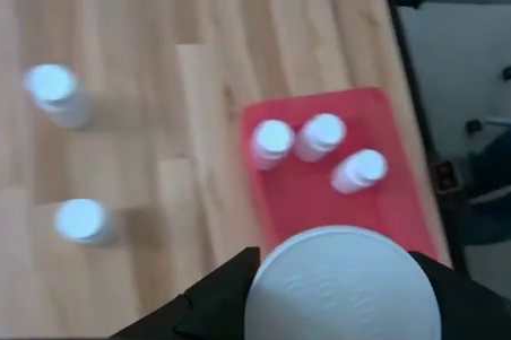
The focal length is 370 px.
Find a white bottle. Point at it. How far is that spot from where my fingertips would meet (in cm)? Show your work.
Where the fingertips would meet: pixel (338, 270), depth ~ 11.0 cm
White bottle: pixel (61, 99), depth ~ 33.5 cm
Forward = object depth - fingertip depth = 33.5 - 11.0 = 22.5 cm
Right of the fingertips ~ -23.4 cm
Down from the fingertips ~ -11.8 cm
Straight-line distance = sqrt(forward**2 + right**2 + down**2) = sqrt(22.5**2 + (-23.4)**2 + (-11.8)**2) = 34.5 cm
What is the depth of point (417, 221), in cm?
44.7
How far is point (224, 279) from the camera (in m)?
0.08
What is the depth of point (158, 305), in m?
0.39
